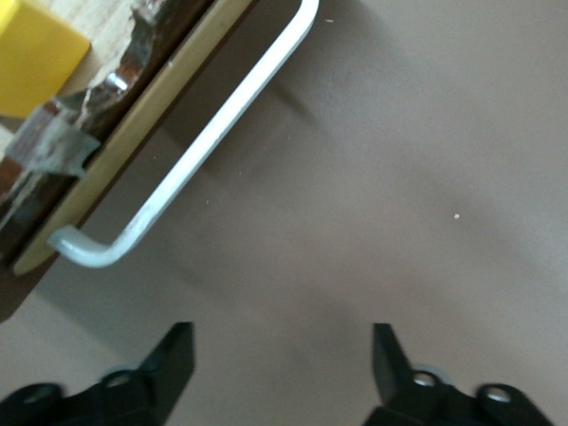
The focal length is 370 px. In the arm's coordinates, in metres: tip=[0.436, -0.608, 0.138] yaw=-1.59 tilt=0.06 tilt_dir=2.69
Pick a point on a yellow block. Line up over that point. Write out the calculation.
Yellow block: pixel (29, 52)
Where the gripper would land: (298, 252)
Offset right in the picture ≈ -0.103 m
Offset up in the picture ≈ 0.127 m
Picture right, in the arm's axes = (cos(yaw), sin(yaw)) = (cos(-1.59), sin(-1.59)) = (-0.019, -1.000)
Picture up, in the arm's axes = (-sin(yaw), cos(yaw)) = (1.000, -0.019)
Move = offset right × picture right + offset up × picture up = -0.103 × (-0.019, -1.000) + 0.127 × (1.000, -0.019) = (0.129, 0.101) m
New position = tip + move = (0.436, -0.608) + (0.129, 0.101) = (0.565, -0.507) m
Length of the move = √(0.129² + 0.101²) = 0.164 m
Lined up before moving (within 0.02 m)? 0.164 ≥ 0.02, so no
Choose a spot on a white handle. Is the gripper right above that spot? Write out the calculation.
White handle: pixel (218, 131)
Where the gripper would land: (298, 252)
Offset right in the picture ≈ -0.028 m
Offset up in the picture ≈ 0.093 m
Picture right, in the arm's axes = (cos(yaw), sin(yaw)) = (cos(-1.59), sin(-1.59)) = (-0.019, -1.000)
Picture up, in the arm's axes = (-sin(yaw), cos(yaw)) = (1.000, -0.019)
Move = offset right × picture right + offset up × picture up = -0.028 × (-0.019, -1.000) + 0.093 × (1.000, -0.019) = (0.094, 0.026) m
New position = tip + move = (0.436, -0.608) + (0.094, 0.026) = (0.530, -0.582) m
Length of the move = √(0.094² + 0.026²) = 0.098 m
Lined up (within 0.02 m)? 0.098 ≥ 0.02, so no
